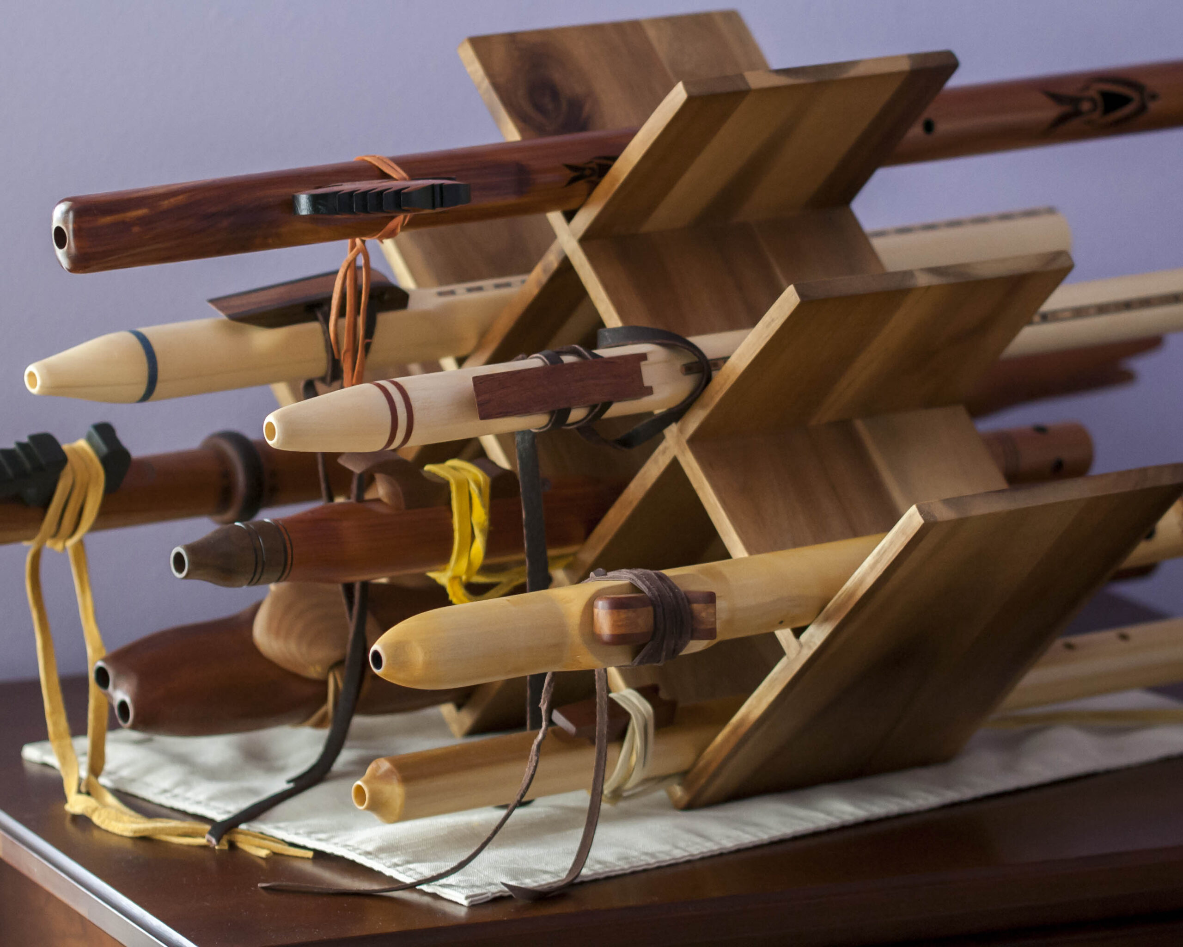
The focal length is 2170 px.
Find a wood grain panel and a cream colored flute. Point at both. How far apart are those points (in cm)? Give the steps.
Wood grain panel: pixel (774, 138), depth ≈ 91.3 cm
Cream colored flute: pixel (423, 321), depth ≈ 96.4 cm
Difference across the image ≈ 16.9 cm
Depth difference = 96.4 - 91.3 = 5.1 cm
Straight-line distance = sqrt(difference across the image^2 + depth difference^2) = sqrt(16.9^2 + 5.1^2) = 17.7 cm
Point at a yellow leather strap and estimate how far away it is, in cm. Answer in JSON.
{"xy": [89, 789], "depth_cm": 96.6}
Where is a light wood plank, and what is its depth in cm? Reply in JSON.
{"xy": [873, 345], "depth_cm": 88.4}
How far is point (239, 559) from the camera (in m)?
0.842
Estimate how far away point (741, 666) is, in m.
1.006
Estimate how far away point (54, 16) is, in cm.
125.3
